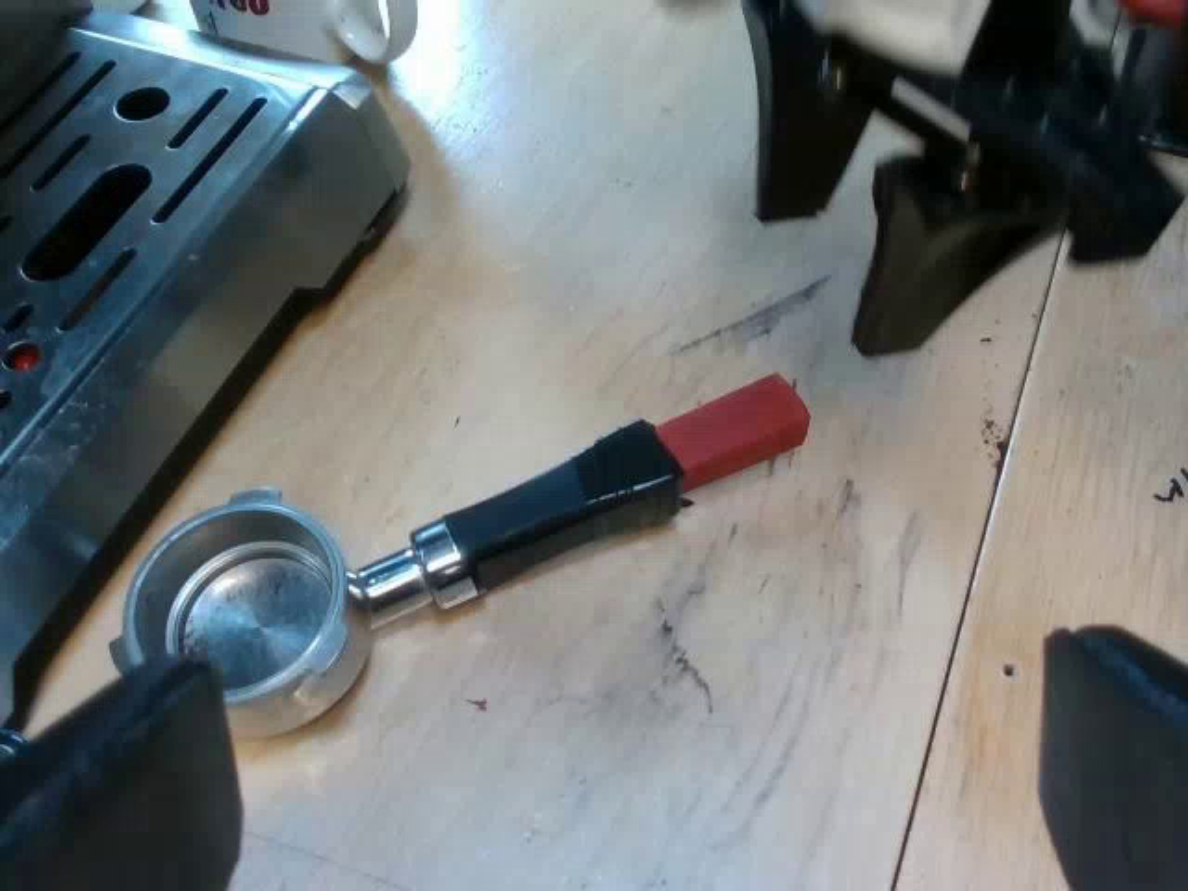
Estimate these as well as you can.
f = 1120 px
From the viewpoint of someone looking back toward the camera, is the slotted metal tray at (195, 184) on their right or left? Right.
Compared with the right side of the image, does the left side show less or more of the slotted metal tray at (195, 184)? More.
